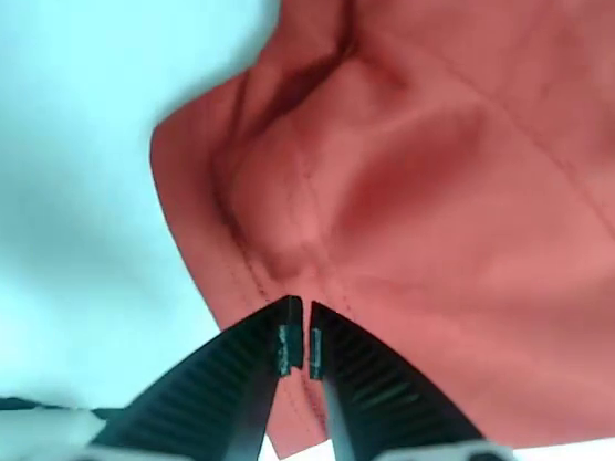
1. How far does the point at 323,241 lie from the point of view of this shot? Round it. Say it as you would aloud.
Thirteen centimetres
2. Distance of the point at 267,136 relative to the point at 17,20? Round it. Say it as you would aloud.
Six centimetres
3. From the camera, how far is the point at 267,136? Round it. Say it as you would aloud.
Twelve centimetres
